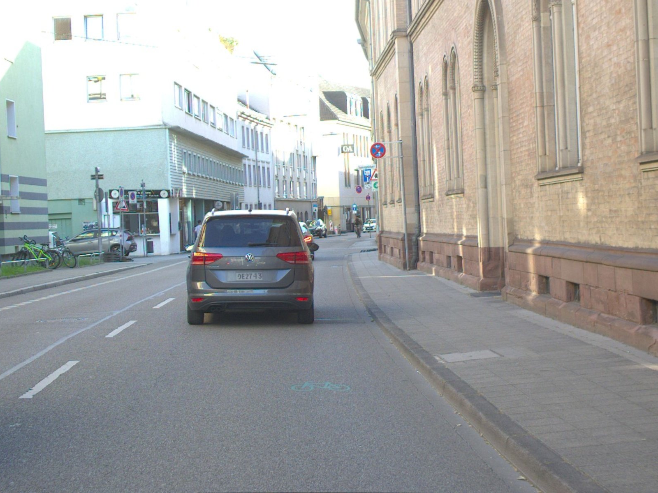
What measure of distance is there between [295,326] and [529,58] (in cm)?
503

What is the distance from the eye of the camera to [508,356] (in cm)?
1364

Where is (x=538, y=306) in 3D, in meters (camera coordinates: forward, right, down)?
(19.00, 2.81, 0.81)

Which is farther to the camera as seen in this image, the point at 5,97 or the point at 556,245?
the point at 5,97

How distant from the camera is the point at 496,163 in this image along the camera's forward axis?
23.6 m

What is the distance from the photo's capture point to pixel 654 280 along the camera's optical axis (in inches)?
510

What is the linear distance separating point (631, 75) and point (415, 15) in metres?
21.9

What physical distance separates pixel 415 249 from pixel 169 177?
36.0 metres

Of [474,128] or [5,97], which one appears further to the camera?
[5,97]

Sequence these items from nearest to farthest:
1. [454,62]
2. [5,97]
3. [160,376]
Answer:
[160,376]
[454,62]
[5,97]

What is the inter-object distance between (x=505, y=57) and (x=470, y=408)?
1341cm

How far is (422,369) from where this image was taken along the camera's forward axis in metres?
14.2

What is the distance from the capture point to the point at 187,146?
234 ft

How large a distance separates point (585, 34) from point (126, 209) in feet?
180

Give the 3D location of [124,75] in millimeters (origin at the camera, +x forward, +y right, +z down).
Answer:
(69815, -10142, -8459)

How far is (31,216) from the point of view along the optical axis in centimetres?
5142

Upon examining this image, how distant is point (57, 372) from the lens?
1378 cm

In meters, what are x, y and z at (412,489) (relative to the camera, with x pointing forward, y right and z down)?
(7.97, 0.47, 1.37)

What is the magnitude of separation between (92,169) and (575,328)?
56.2 metres

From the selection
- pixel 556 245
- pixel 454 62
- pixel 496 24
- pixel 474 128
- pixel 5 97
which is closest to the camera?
pixel 556 245

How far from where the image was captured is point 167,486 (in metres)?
8.02

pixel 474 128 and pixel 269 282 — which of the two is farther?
pixel 474 128

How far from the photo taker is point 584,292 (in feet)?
54.3
